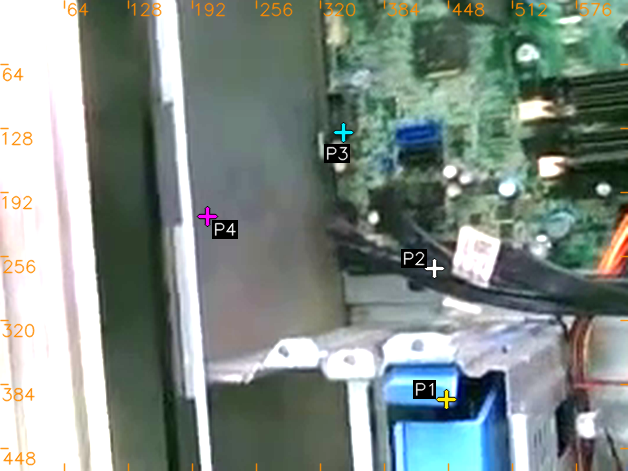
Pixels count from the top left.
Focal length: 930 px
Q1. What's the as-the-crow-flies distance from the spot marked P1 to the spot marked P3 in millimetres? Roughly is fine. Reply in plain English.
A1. The direct distance between the spot marked P1 and the spot marked P3 works out to 176mm.

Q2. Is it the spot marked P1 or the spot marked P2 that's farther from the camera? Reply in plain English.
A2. When the spot marked P1 and the spot marked P2 are compared by camera distance, the farther is the spot marked P2.

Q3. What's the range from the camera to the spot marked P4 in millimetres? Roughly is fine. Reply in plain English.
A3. The spot marked P4 lies at roughly 259mm from the camera.

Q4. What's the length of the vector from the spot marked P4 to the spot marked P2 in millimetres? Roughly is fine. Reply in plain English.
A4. Taking depth into account, the spot marked P4 and the spot marked P2 are 85mm apart.

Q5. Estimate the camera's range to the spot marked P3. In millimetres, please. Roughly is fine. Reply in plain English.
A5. The spot marked P3 sits 374mm from the camera.

